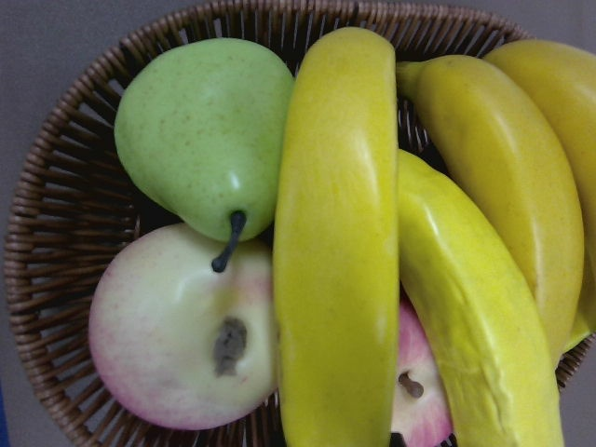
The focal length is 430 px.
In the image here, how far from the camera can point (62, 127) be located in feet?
0.527

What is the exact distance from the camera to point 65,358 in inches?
7.28

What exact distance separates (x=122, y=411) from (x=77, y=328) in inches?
1.62

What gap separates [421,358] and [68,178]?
0.516ft

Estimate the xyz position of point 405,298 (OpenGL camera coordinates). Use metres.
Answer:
(0.042, -0.030, -0.169)

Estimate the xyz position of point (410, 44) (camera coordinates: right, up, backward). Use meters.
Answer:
(0.055, 0.087, -0.210)

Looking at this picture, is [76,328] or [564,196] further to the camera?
[76,328]

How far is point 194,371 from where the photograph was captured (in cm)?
14.4

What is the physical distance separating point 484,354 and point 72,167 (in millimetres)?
167

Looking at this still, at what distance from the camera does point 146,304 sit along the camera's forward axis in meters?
0.141

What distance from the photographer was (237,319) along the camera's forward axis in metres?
0.149

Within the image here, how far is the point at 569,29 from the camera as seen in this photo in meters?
0.292

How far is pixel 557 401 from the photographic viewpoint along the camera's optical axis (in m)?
0.145

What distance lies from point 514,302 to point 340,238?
7.3 centimetres

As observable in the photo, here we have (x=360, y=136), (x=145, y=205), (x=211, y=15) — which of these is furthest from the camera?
(x=145, y=205)

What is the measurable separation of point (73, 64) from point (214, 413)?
0.166m

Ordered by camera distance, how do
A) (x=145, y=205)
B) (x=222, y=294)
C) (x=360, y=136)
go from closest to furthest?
(x=360, y=136)
(x=222, y=294)
(x=145, y=205)

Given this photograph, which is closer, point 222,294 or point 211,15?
point 222,294

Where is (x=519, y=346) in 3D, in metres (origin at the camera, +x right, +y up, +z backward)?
(0.072, -0.041, -0.141)

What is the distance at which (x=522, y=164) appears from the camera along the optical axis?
0.150 metres

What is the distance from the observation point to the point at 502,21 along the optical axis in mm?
210

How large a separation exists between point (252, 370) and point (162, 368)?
0.101 ft

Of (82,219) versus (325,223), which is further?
(82,219)
